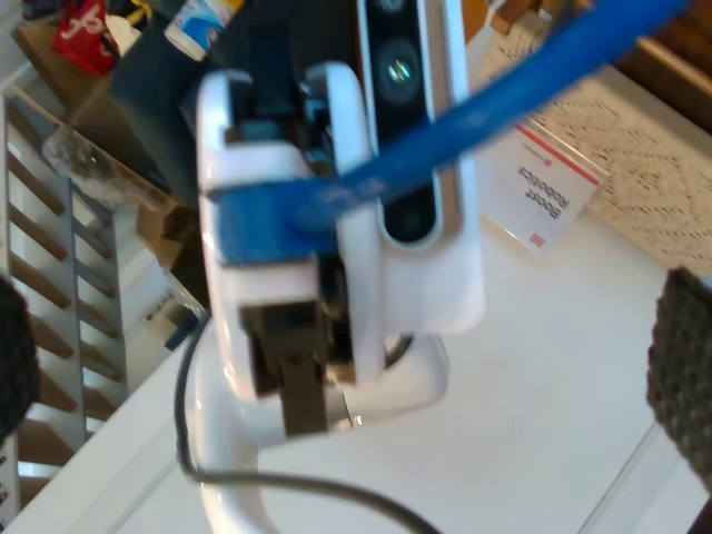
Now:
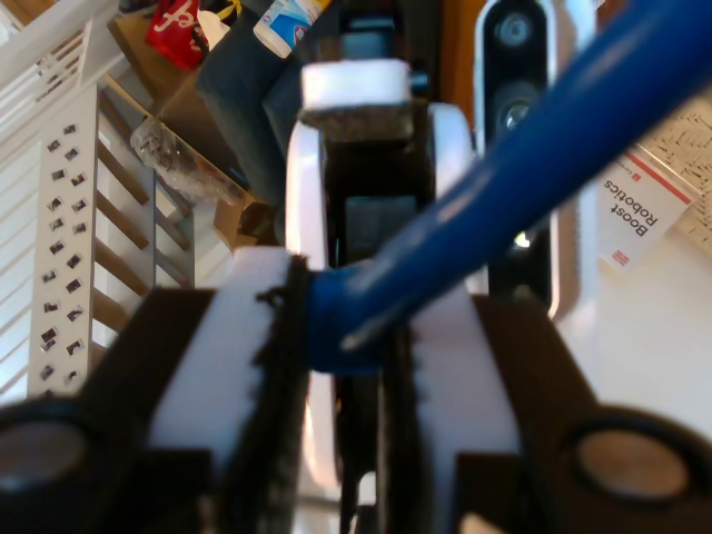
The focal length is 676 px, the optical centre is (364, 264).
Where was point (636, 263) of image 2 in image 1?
[552, 244]
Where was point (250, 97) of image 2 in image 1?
[166, 100]
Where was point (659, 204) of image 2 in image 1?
[570, 187]
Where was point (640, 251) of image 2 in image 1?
[555, 233]
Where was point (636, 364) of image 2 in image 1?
[559, 340]
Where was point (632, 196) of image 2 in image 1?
[545, 181]
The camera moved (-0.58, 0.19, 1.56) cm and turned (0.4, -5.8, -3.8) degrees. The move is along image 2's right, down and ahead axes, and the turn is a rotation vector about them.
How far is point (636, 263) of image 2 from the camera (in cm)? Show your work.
In image 1: (552, 244)
Lens distortion: small
With the camera's turn undone = (552, 244) rotated by (-0.4, 5.8, 3.8) degrees = (629, 263)
Disparity in x = 629 - 636 = -7 px, too small to triangulate
Depth by eye ~ 133.1 cm
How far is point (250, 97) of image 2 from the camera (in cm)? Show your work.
In image 1: (166, 100)
Lens distortion: small
With the camera's turn undone = (166, 100) rotated by (-0.4, 5.8, 3.8) degrees = (249, 99)
Disparity in y = 99 - 97 = 2 px, too small to triangulate
Depth by eye ~ 193.6 cm
